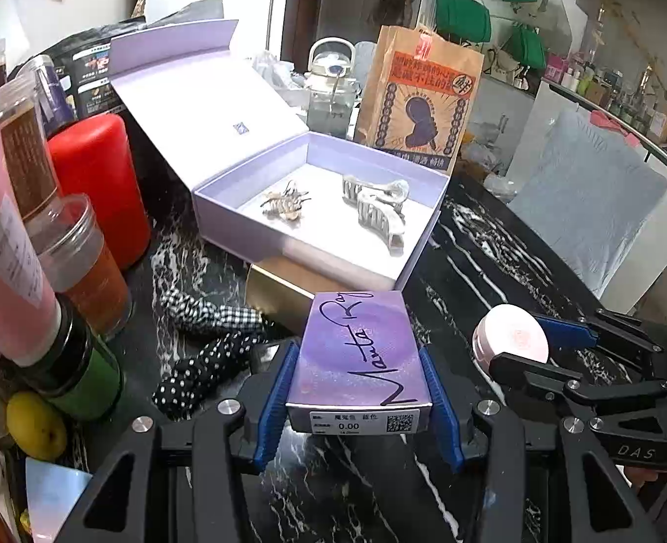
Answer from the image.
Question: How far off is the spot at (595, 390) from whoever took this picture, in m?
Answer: Depth: 0.092 m.

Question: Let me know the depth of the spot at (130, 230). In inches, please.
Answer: The camera is 10.2 in from the spot at (130, 230).

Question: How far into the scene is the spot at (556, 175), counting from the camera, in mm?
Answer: Somewhere near 726 mm.

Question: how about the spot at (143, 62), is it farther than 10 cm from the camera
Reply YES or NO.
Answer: YES

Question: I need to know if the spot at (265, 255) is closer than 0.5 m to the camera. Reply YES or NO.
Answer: YES

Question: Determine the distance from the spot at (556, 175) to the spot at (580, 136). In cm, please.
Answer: Roughly 16.6 cm in a straight line.

